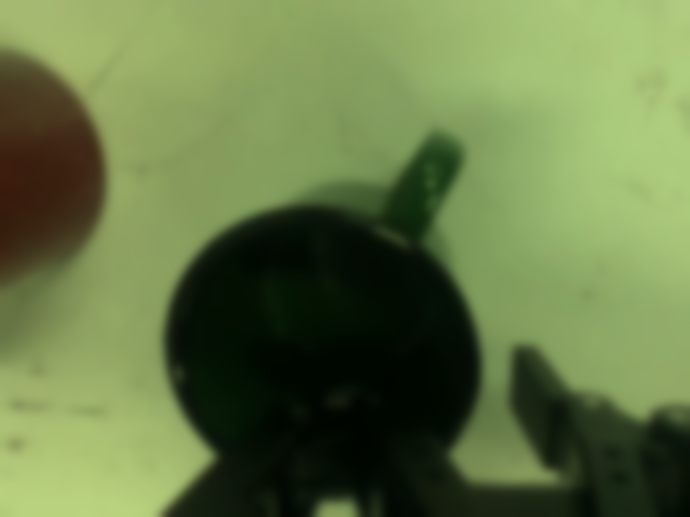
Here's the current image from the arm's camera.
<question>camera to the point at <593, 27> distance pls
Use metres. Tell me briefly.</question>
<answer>Estimated at 0.223 m.</answer>
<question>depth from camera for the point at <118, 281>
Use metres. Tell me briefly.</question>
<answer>Estimated at 0.280 m.</answer>
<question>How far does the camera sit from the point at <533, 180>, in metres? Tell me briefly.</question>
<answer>0.241 m from the camera.</answer>
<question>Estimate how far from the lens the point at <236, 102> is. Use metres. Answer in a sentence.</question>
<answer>I'd say 0.248 m.</answer>
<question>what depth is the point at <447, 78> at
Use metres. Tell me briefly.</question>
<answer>Roughly 0.234 m.</answer>
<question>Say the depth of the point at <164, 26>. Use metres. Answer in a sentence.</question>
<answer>It's about 0.243 m away.</answer>
